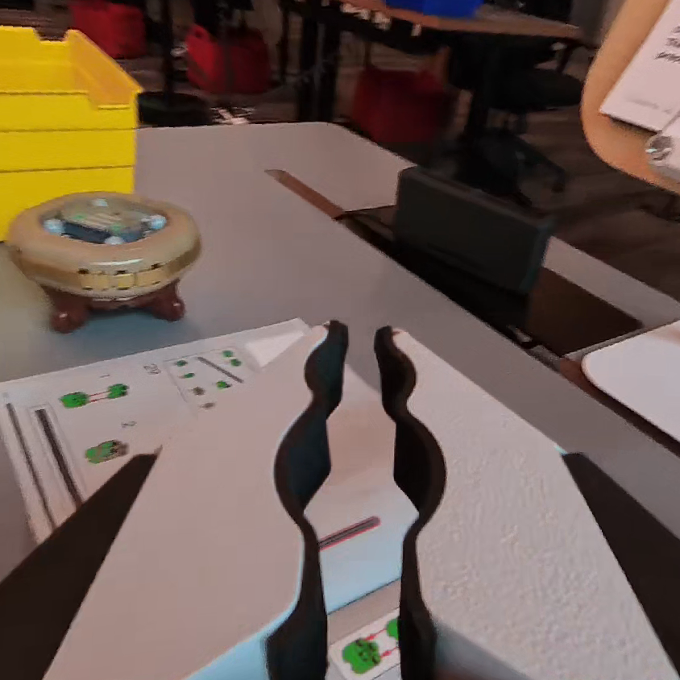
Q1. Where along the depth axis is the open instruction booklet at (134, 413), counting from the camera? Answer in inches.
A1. 12.7 inches

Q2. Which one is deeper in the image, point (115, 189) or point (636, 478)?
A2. point (115, 189)

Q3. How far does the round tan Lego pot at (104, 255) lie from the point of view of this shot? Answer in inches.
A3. 13.7 inches

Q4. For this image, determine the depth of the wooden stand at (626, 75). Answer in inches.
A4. 13.4 inches

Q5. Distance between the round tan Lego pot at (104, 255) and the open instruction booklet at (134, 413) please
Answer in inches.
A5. 3.4 inches

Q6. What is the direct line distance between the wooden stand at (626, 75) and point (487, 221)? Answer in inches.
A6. 5.8 inches

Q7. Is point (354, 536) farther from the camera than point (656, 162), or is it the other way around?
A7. point (656, 162)

